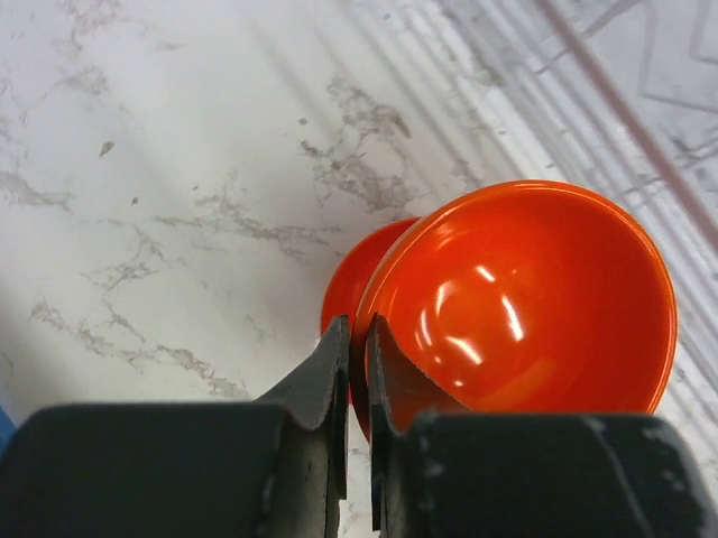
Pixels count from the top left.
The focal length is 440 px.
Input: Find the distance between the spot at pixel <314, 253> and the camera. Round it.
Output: 28 cm
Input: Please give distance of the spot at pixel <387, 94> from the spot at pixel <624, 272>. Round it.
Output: 18 cm
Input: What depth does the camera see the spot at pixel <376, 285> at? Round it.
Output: 13 cm
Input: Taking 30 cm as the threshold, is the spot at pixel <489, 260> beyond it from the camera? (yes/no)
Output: No
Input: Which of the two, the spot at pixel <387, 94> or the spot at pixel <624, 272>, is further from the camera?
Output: The spot at pixel <387, 94>
